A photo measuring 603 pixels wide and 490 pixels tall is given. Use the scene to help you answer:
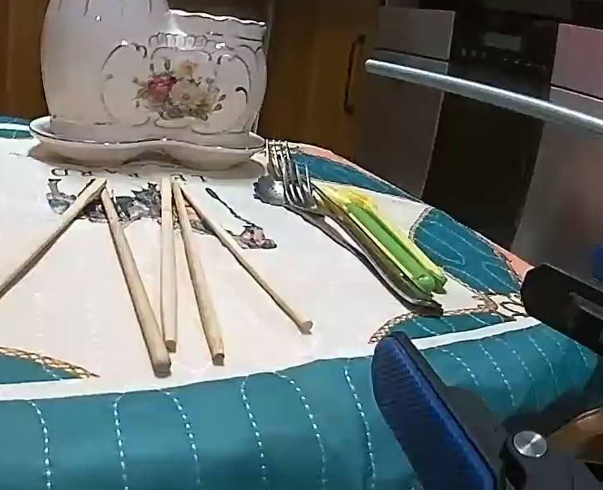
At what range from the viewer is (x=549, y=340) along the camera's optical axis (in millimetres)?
225

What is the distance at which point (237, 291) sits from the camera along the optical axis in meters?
0.204

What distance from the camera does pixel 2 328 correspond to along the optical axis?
0.139m

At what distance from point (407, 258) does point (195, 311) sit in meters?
0.141

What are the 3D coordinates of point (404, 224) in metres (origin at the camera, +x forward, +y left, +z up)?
(0.342, -0.072, 0.013)

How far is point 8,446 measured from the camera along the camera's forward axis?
0.319 feet

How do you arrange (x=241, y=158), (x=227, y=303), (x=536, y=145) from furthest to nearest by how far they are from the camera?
(x=536, y=145), (x=241, y=158), (x=227, y=303)

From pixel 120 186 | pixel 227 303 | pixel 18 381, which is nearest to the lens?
pixel 18 381

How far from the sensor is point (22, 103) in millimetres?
1014

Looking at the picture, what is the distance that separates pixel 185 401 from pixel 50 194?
186mm

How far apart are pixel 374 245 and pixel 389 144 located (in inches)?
22.29

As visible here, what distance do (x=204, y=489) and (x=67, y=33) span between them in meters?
0.291

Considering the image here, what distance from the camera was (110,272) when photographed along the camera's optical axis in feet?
0.633

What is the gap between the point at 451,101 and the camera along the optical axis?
0.682 m

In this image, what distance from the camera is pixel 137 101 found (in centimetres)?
32.0

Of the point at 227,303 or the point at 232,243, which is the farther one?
the point at 232,243

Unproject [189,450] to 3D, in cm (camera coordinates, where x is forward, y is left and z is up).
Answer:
(11.5, 2.5, -5.1)

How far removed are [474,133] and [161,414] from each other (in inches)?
24.78

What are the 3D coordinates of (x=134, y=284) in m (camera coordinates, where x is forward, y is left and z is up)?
(0.185, 0.064, -0.016)

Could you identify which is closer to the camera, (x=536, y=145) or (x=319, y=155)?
(x=319, y=155)

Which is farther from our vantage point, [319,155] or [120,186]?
[319,155]

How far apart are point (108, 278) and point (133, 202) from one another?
3.78 inches

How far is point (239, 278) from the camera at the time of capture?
215mm
